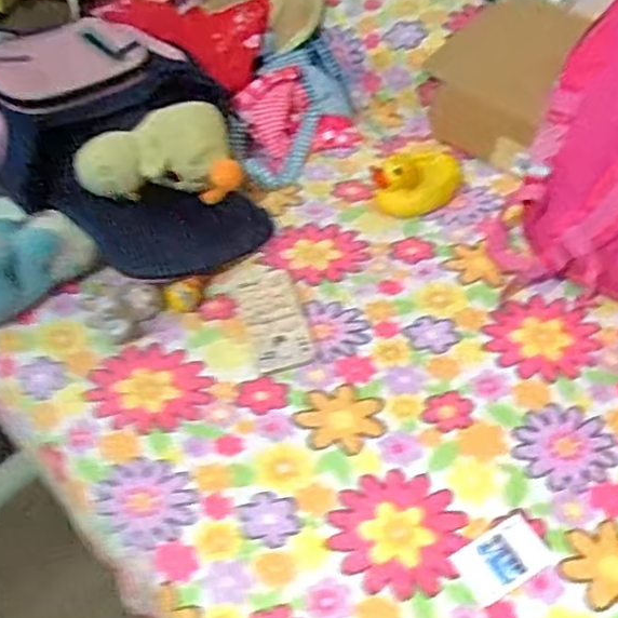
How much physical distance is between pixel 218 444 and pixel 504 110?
73.0 centimetres

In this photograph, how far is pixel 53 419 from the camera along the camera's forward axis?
822 mm

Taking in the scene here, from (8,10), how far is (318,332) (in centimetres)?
90.5

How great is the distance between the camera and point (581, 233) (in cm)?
82.5

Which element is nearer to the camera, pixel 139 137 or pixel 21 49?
pixel 139 137

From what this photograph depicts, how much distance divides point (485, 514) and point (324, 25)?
0.88 metres

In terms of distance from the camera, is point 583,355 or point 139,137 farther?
point 139,137

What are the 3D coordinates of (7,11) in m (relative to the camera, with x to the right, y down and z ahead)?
(-0.550, -0.542, 1.268)

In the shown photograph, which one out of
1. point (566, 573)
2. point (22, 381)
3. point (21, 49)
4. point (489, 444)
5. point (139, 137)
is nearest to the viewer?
point (566, 573)

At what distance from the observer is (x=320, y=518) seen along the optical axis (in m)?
0.72

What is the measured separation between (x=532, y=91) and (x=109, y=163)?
2.236ft

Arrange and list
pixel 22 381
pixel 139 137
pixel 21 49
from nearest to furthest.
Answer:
pixel 22 381, pixel 139 137, pixel 21 49

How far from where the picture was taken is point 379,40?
3.836 feet

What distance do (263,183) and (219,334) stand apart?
0.945ft

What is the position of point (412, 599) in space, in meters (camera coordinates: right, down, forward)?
(0.100, 0.282, 0.662)

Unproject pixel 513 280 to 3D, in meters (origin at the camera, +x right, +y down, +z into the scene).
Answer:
(0.262, -0.036, 0.876)

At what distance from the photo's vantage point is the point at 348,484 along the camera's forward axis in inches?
29.08

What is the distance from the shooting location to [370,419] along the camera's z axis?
30.84 inches

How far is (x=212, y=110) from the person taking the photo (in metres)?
1.07

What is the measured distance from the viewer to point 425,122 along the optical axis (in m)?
1.13

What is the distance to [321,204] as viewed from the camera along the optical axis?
1.03 m

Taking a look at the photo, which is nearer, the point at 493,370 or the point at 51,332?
the point at 493,370

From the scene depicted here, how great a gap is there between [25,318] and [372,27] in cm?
73.8
